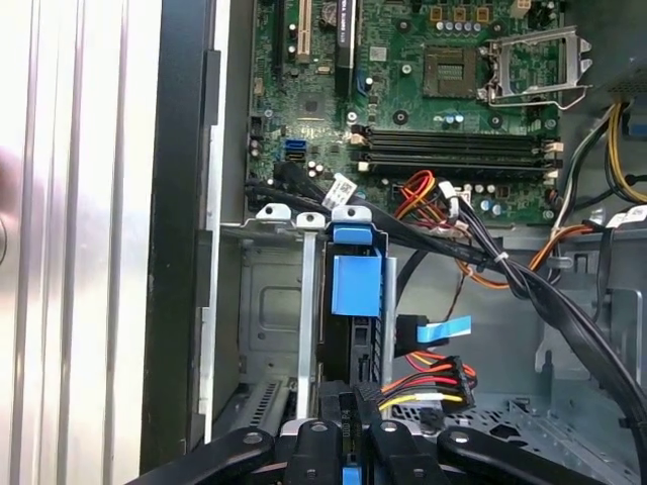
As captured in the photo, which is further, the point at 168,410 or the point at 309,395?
the point at 309,395

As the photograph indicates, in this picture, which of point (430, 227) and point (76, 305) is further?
point (76, 305)

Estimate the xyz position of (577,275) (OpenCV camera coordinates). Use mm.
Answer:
(175, 19, 271)

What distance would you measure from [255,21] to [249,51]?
0.03m

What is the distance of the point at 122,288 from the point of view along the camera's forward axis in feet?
1.12

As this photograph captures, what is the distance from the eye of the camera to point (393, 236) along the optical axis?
0.835ft

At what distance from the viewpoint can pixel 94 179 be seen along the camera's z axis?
13.48 inches

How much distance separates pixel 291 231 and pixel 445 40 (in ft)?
0.74

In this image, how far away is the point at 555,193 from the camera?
30.1 cm

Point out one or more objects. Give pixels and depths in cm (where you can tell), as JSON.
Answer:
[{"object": "blue flat wire", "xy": [437, 329]}, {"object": "disk", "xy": [349, 345], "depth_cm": 18.0}]

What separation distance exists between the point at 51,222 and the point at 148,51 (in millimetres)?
170

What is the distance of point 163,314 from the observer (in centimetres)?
16.0

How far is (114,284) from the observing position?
0.34 metres

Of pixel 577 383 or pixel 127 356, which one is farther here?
pixel 127 356

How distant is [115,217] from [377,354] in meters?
0.27

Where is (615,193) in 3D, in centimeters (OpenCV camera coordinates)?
(21.8, -4.0, 29.3)

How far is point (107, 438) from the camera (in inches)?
13.28

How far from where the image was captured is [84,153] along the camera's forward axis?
1.124 ft
